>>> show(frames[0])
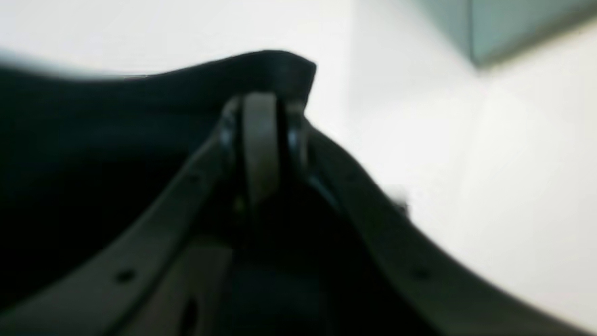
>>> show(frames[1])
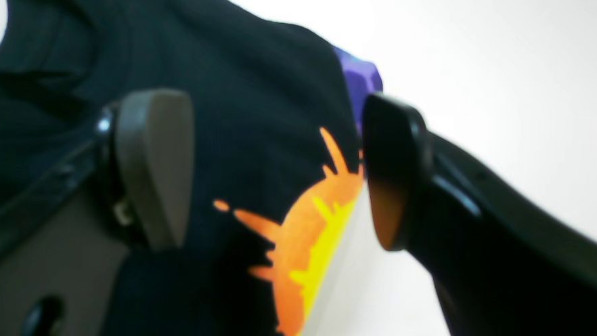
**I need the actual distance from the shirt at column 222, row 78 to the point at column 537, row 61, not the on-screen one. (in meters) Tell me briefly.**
~0.250 m

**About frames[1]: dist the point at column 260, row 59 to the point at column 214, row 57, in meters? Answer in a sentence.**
I'd say 0.021 m.

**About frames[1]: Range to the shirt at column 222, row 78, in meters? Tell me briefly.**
Maybe 0.157 m.

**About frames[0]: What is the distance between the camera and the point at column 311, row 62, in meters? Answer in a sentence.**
It's about 0.273 m away.

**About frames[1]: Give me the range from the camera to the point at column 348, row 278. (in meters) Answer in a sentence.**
It's about 0.208 m away.

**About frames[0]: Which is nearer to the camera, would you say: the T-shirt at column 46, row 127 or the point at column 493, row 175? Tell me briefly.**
Going with the T-shirt at column 46, row 127.

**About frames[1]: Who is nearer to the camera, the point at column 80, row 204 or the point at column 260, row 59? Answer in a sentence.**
The point at column 80, row 204 is in front.

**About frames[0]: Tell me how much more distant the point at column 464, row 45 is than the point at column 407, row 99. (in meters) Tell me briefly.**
0.046 m behind.

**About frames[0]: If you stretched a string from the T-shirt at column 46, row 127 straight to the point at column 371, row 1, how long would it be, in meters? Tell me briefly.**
Straight line: 0.263 m.

